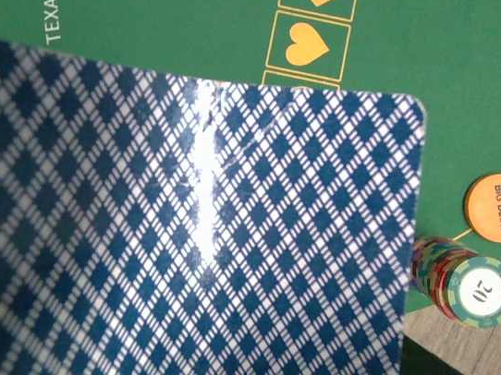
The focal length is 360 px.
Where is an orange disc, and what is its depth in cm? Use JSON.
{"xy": [489, 197], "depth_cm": 25.4}
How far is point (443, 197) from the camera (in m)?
0.257
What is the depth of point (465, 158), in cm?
25.9
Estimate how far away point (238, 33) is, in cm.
26.1
